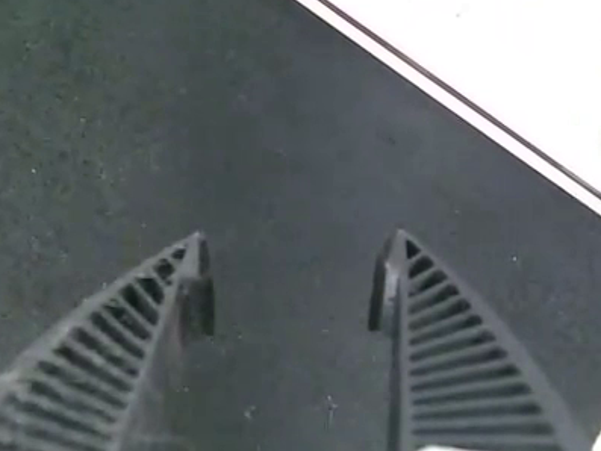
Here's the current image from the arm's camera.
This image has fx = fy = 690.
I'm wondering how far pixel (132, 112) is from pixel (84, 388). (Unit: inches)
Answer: 4.8 inches.
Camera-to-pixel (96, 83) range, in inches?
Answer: 7.9 inches.
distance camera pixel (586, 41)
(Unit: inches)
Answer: 8.5 inches.
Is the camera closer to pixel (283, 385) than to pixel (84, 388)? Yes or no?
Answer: No.
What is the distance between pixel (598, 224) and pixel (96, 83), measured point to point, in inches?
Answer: 6.2 inches.
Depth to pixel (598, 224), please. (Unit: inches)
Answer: 8.5 inches.
